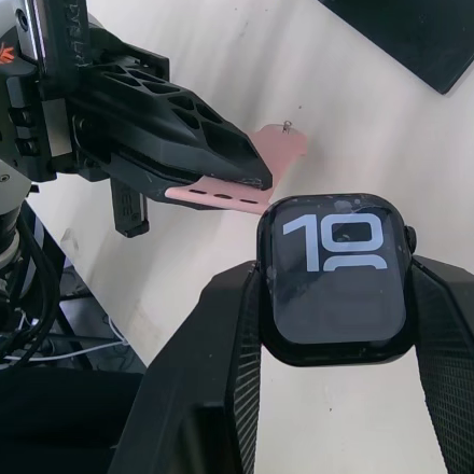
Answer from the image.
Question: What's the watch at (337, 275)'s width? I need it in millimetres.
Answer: Roughly 32 millimetres

